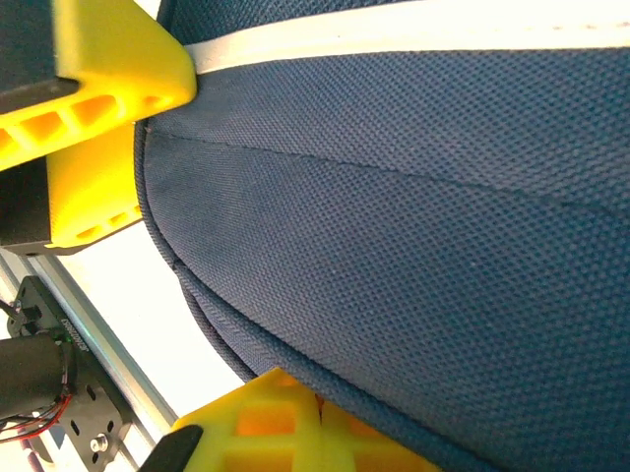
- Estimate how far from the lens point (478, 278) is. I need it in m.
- The camera sees point (478, 278) at a depth of 0.058 m.
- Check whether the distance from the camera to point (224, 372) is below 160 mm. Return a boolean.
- False
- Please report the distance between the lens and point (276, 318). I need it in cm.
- Point (276, 318) lies at roughly 7.5 cm from the camera.
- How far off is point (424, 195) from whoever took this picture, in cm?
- Point (424, 195) lies at roughly 6.3 cm from the camera.
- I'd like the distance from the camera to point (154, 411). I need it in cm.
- The distance from the camera to point (154, 411) is 29.3 cm.
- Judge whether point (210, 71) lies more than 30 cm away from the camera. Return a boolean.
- False
